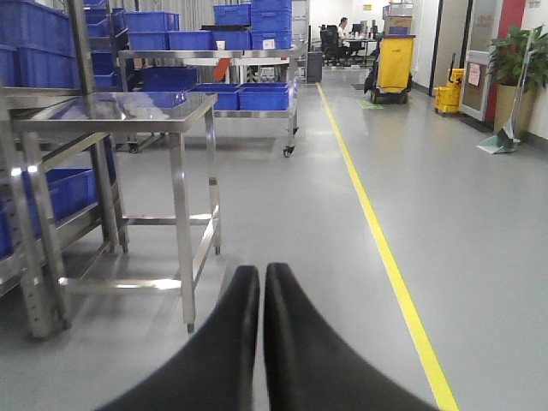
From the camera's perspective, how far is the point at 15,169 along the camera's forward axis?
4.237 feet

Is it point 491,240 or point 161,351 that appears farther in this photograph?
point 491,240

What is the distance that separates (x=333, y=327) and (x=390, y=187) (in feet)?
5.153

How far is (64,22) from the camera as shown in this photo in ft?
5.775

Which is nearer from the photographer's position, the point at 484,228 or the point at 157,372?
the point at 157,372

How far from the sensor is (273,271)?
11.5 cm

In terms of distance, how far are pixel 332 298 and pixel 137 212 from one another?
53.82 inches

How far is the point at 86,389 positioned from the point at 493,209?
2.341 meters

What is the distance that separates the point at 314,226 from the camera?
2356mm

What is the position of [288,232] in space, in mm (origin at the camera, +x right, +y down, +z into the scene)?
(117, 249, 2287)

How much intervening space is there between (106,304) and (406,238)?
1474 mm

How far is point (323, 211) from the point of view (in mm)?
2550

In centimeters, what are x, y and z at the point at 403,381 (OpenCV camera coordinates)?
(42.4, 60.4, 132.5)

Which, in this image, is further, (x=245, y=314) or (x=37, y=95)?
(x=37, y=95)

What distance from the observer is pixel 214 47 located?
3561 millimetres

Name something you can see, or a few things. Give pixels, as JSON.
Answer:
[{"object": "stainless steel stand", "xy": [128, 112]}]

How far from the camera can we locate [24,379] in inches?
52.59

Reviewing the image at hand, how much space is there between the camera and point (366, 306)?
1.671 m
